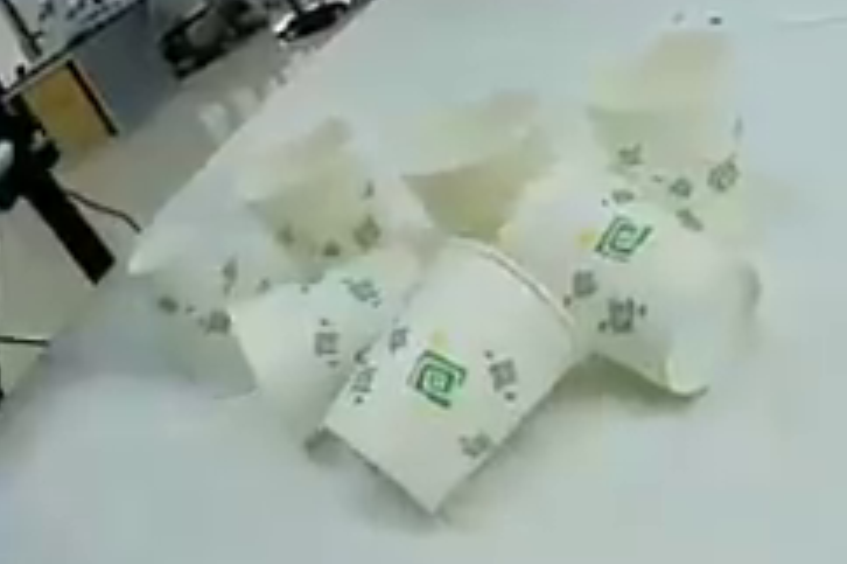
the paper cup seen at (477, 352) grasp width = 54 millimeters
object length the paper cup seen at (477, 352) = 81 millimeters
the paper cup seen at (477, 352) depth (from camera) = 243 millimeters
